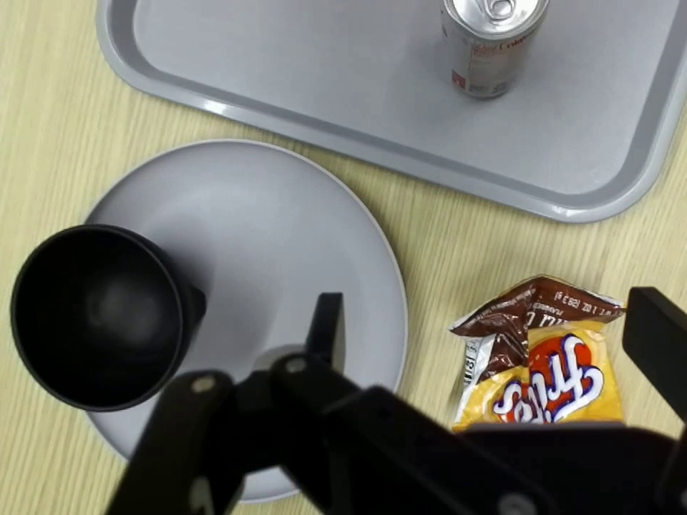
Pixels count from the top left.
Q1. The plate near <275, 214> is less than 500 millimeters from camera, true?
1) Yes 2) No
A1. 1

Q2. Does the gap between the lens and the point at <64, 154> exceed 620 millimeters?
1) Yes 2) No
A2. 2

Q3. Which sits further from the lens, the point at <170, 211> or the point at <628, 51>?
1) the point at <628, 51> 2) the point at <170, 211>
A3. 2

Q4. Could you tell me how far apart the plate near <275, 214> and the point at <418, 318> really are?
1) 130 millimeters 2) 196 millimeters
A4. 1

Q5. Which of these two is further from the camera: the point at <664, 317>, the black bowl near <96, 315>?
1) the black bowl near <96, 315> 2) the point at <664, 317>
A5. 1

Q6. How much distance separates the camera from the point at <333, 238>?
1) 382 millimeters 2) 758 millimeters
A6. 1

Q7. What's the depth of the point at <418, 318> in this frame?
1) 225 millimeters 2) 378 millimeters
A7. 2

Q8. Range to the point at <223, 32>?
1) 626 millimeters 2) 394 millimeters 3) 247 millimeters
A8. 2

